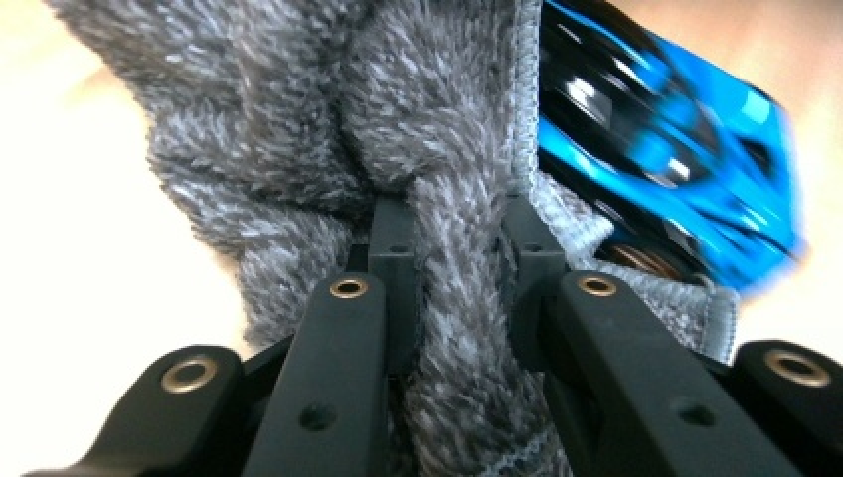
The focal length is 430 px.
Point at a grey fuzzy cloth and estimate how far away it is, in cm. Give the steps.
Pixel: (327, 104)
Edge pixels: (240, 282), (536, 85)
Size in the image = √((536 - 240)² + (282 - 85)²) = 356 px
True size ≈ 8.4 cm
Distance from the camera = focal length · true size / size in the image = 430 · 8.4 / 356 = 10.1 cm
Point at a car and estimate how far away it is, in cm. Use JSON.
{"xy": [665, 146], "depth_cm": 13.4}
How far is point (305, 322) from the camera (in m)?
0.067
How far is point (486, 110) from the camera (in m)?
0.097
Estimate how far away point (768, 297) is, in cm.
13.4
